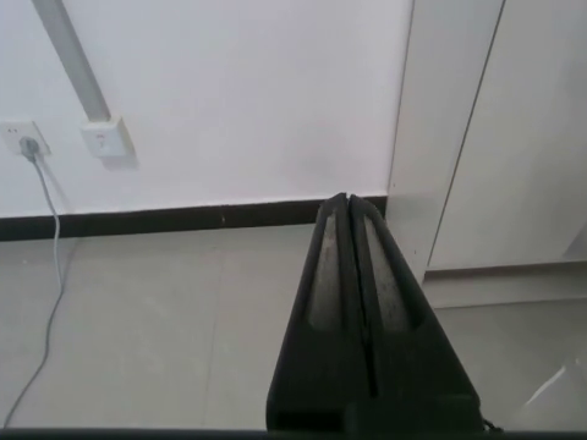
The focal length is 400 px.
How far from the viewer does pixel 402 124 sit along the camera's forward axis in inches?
24.64

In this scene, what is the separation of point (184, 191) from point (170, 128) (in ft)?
0.417

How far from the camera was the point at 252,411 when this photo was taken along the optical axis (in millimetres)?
568

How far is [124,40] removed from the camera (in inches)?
22.46

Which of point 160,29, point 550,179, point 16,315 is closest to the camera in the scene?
point 550,179

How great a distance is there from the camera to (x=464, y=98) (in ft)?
1.323

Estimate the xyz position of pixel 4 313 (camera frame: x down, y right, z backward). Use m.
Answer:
(0.160, -0.494, -0.705)

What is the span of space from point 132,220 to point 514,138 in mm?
655

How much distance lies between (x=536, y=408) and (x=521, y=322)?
0.141m

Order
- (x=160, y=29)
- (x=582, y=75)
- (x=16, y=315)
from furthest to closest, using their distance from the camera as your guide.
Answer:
(x=16, y=315)
(x=160, y=29)
(x=582, y=75)

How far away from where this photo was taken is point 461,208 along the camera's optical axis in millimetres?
488

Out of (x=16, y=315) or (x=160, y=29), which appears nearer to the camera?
(x=160, y=29)

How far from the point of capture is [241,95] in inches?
24.69

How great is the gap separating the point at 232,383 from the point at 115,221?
15.27 inches

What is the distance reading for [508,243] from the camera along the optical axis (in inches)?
21.39

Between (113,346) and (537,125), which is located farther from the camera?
(113,346)

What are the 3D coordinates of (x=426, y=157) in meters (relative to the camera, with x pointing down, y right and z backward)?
(-0.085, 0.179, -0.534)

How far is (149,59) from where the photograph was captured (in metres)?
0.589

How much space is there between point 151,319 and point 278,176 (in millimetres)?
326

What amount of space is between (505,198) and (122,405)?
0.597 metres

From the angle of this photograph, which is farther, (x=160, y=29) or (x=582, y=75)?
(x=160, y=29)

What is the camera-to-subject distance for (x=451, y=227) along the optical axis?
0.510m

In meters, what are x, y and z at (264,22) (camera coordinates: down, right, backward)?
(-0.272, -0.040, -0.559)
